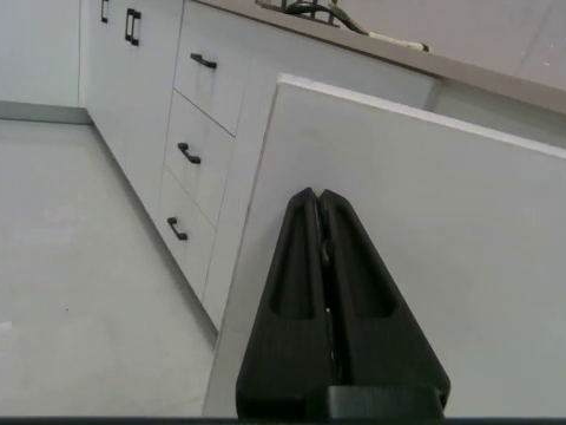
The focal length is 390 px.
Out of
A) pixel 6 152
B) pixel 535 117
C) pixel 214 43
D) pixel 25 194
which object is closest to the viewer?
pixel 535 117

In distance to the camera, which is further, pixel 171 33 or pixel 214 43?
pixel 171 33

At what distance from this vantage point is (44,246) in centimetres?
118.2

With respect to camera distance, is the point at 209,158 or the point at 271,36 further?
the point at 209,158

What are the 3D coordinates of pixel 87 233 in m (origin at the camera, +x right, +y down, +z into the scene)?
(-0.638, 0.069, 1.279)

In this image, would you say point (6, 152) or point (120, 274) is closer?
point (120, 274)

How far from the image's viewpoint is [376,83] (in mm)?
489

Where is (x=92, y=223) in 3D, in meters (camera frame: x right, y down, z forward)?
(-0.647, 0.039, 1.330)

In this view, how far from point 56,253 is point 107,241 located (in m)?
0.149

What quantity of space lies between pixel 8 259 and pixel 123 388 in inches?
22.76

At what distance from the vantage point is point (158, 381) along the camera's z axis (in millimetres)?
848

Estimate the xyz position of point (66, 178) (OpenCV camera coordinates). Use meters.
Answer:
(-0.868, -0.134, 1.569)

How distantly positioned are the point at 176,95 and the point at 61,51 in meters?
1.130

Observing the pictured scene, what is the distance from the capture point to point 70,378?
82.3 cm

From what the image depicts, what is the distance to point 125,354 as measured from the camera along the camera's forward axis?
0.896 meters

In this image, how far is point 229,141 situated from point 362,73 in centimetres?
39.3

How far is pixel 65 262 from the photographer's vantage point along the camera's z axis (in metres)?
1.135

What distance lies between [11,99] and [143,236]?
1108 mm

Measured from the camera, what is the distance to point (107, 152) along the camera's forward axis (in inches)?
72.71

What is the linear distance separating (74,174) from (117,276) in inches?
28.33

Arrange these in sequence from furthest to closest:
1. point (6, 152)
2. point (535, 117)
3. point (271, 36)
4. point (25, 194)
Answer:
1. point (6, 152)
2. point (25, 194)
3. point (271, 36)
4. point (535, 117)

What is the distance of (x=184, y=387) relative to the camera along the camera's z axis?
84.7 cm

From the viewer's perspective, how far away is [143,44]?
1222 mm
